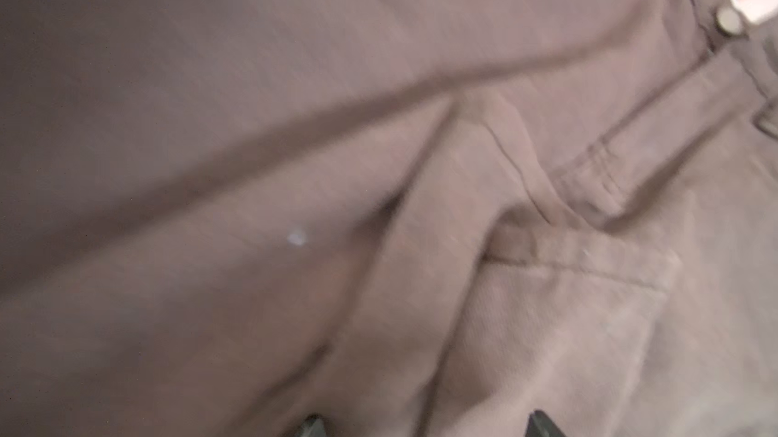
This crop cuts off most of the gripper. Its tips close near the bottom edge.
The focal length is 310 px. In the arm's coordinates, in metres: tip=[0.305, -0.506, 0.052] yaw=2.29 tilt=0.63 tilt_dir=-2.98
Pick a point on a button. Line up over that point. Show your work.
Button: at (730, 23)
Going straight down, the gripper lands at: (405, 412)
Error right in the image ≈ 0.206 m
Error up in the image ≈ 0.187 m
Image right, in the arm's axes = (cos(yaw), sin(yaw)) = (cos(2.29), sin(2.29)) = (-0.659, 0.752)
Image up, in the arm's axes = (-sin(yaw), cos(yaw)) = (-0.752, -0.659)
Move = error right × image right + error up × image up = 0.206 × (-0.659, 0.752) + 0.187 × (-0.752, -0.659) = (-0.276, 0.032) m
Target = tip + move = (0.305, -0.506) + (-0.276, 0.032) = (0.029, -0.474) m
Distance to move = √((-0.276)² + 0.032²) = 0.278 m
Lined up before moving (within 0.02 m)? 0.278 ≥ 0.02, so no
